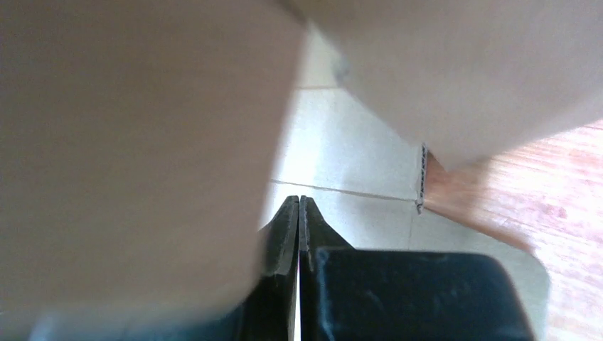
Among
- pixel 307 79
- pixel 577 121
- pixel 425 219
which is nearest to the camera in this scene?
pixel 577 121

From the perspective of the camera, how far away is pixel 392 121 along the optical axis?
0.161 m

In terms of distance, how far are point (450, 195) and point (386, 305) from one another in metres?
0.134

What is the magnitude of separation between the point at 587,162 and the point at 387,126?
8.3 centimetres

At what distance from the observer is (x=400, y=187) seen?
16.1 centimetres

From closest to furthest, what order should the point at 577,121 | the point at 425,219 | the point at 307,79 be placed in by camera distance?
the point at 577,121
the point at 425,219
the point at 307,79

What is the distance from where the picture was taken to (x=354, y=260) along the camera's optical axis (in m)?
0.034

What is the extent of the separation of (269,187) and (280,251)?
11.1cm

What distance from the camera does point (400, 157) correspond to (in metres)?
0.161

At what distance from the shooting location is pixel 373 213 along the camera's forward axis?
0.168 metres

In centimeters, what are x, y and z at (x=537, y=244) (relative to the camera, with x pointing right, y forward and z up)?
(10.3, 13.0, -3.3)

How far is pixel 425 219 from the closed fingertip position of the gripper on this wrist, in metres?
0.071

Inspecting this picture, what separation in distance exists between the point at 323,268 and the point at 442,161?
13.1cm

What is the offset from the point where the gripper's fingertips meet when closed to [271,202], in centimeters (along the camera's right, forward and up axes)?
(-1.1, 4.6, -0.4)

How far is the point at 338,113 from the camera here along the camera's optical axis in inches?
7.02

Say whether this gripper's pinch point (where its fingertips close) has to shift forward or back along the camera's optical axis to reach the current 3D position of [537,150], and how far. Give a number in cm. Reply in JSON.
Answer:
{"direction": "back", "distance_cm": 1.9}

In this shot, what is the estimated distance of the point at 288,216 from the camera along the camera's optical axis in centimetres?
11.4

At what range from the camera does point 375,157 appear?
6.61 inches

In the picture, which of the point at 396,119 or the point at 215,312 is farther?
the point at 396,119

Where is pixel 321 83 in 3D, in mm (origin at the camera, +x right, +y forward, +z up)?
(14, 183, 51)

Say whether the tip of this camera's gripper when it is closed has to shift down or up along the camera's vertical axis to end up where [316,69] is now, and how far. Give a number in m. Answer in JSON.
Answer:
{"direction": "up", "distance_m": 0.078}

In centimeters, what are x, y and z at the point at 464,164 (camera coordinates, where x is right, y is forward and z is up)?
(8.0, 14.5, 0.2)

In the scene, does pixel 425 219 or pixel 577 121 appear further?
pixel 425 219

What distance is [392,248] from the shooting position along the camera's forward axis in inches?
6.40

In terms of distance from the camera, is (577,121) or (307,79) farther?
(307,79)

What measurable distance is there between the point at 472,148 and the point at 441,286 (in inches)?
5.16

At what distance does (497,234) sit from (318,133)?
0.345 ft
